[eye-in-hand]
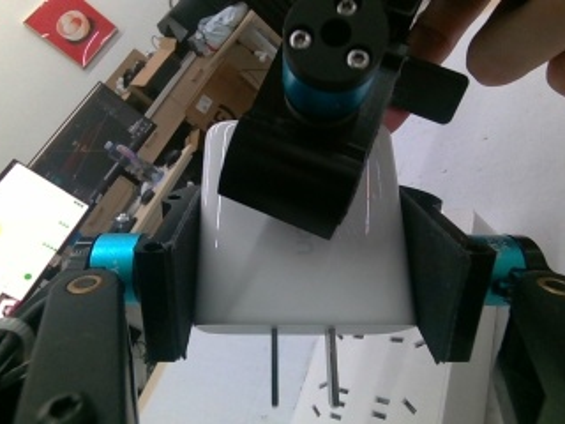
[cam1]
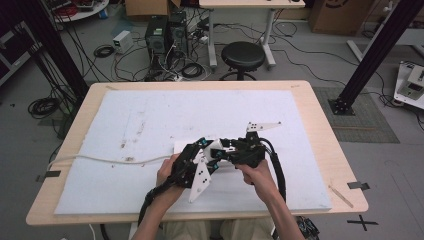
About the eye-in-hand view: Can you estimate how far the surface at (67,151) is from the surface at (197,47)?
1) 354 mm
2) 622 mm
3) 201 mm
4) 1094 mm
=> 4)
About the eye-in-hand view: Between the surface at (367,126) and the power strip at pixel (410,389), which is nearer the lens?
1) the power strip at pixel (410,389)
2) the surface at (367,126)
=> 2)
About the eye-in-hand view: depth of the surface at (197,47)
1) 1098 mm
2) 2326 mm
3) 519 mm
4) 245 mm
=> 2)
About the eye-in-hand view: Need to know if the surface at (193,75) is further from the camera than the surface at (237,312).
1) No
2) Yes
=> 2)
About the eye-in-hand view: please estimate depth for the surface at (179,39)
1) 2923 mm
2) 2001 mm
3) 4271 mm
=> 1)
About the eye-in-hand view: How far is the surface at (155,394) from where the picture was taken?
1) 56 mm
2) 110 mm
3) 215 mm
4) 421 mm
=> 4)
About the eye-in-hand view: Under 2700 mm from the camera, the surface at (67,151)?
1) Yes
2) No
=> 1)
